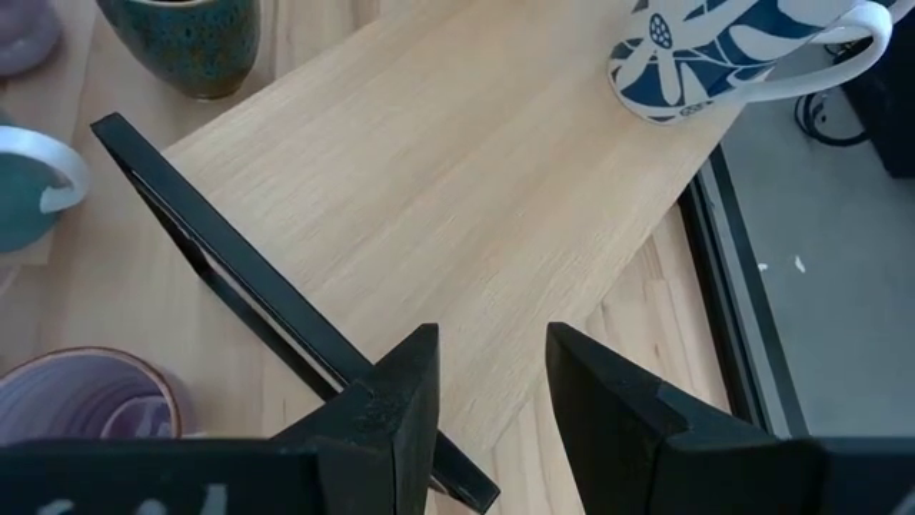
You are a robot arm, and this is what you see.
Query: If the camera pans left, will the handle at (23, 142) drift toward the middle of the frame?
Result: yes
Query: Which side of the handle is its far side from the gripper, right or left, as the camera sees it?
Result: left
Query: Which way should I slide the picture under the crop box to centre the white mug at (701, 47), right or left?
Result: left
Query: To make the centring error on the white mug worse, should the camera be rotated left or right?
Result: left
